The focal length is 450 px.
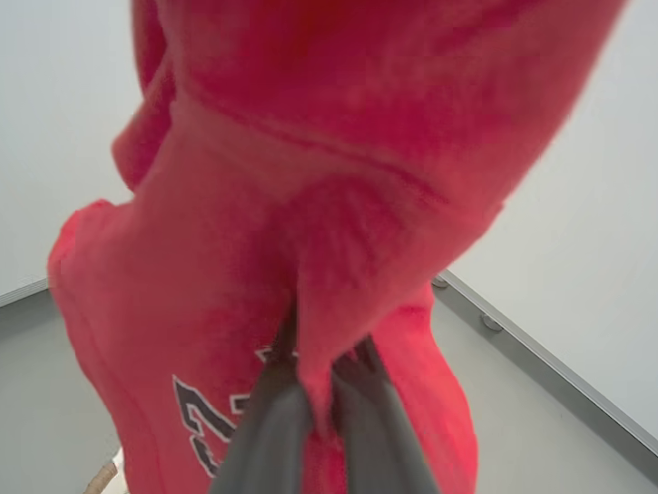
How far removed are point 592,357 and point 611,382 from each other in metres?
0.037

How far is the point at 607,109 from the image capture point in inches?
17.70

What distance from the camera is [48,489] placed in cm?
44.1

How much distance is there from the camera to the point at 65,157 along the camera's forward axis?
0.455 m

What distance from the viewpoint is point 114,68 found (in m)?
0.436

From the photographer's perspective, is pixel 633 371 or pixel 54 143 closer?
pixel 54 143

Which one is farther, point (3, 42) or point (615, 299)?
point (615, 299)

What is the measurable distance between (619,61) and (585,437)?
49.2 cm

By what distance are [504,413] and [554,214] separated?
28.9 cm

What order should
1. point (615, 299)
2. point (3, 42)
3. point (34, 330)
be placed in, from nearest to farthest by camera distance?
point (3, 42)
point (615, 299)
point (34, 330)

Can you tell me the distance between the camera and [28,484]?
1.441 ft

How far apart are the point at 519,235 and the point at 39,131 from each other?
54.6 cm

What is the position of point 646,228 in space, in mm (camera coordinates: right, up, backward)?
(322, 18, -462)

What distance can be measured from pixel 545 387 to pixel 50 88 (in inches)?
27.05

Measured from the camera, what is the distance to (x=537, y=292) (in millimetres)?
573

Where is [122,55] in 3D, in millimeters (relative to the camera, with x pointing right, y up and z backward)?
(-204, 189, -434)

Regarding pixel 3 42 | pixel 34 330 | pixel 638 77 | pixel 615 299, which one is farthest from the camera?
pixel 34 330

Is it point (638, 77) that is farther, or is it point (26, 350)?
point (26, 350)

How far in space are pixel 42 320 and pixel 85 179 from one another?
234 millimetres

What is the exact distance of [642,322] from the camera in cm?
49.6

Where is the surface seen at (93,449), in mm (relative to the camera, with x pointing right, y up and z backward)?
(-268, -231, -479)

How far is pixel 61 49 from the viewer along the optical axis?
0.392 m

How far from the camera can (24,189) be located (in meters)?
0.443
